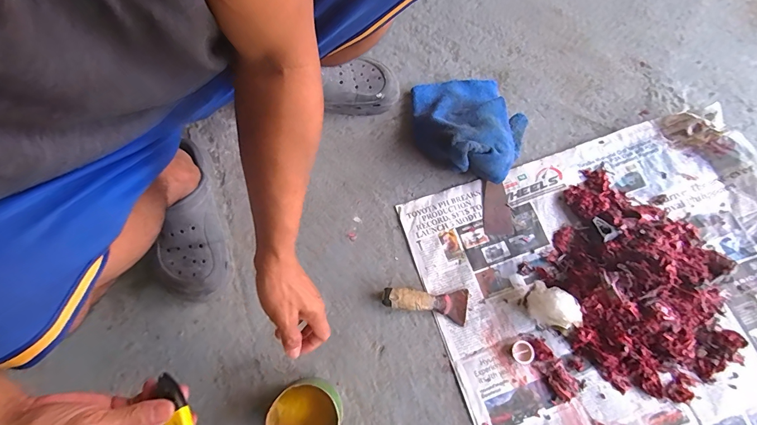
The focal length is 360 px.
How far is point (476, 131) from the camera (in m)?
0.614
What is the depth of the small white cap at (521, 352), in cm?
57.0
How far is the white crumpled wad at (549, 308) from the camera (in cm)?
56.5
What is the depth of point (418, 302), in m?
0.575
